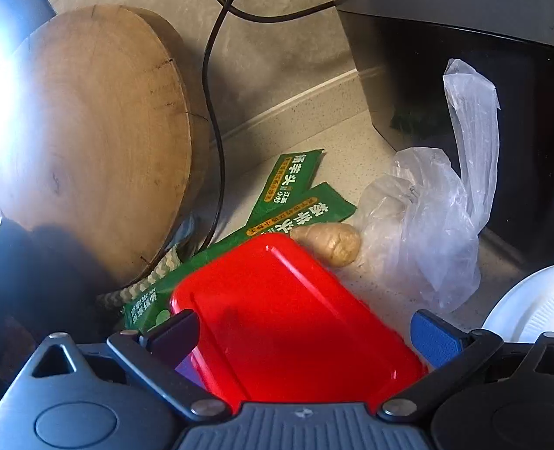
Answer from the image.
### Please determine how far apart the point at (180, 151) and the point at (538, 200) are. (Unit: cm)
27.0 cm

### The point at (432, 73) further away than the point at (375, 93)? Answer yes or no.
No

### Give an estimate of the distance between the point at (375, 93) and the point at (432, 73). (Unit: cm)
11.3 cm

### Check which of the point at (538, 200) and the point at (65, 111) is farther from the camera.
The point at (65, 111)

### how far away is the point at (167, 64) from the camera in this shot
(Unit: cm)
24.5 cm

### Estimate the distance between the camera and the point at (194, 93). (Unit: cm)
27.3 cm

